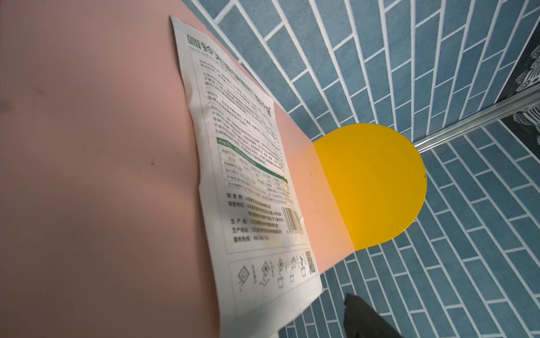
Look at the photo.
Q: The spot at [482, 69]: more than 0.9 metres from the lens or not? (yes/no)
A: no
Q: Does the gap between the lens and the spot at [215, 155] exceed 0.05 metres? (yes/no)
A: yes
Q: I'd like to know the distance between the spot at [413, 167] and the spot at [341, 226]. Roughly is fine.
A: roughly 0.14 metres
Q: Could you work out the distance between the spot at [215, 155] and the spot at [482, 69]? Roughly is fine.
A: roughly 0.65 metres
